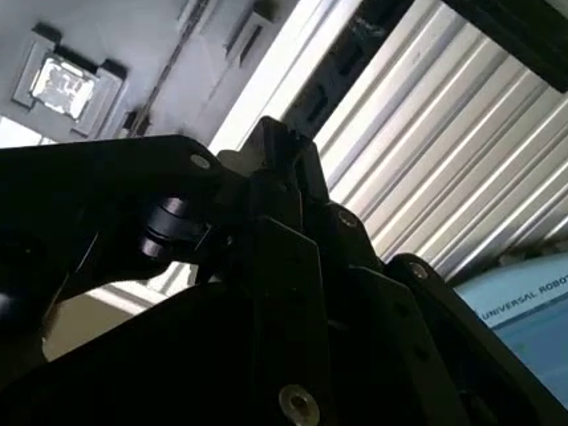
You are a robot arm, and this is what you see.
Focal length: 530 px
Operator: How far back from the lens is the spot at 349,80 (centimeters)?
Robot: 13.8 cm.
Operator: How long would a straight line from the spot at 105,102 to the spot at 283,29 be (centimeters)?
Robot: 12.7 cm.
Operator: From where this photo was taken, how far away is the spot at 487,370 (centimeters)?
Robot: 9.7 cm.
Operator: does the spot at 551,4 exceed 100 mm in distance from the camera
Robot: Yep.
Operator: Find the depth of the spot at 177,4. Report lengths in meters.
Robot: 0.313 m.
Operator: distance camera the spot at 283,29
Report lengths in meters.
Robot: 0.333 m.
